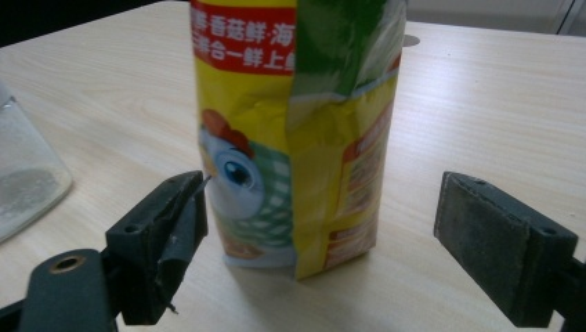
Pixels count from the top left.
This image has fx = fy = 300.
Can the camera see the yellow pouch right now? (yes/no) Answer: yes
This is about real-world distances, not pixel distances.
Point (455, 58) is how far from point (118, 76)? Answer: 38.2 cm
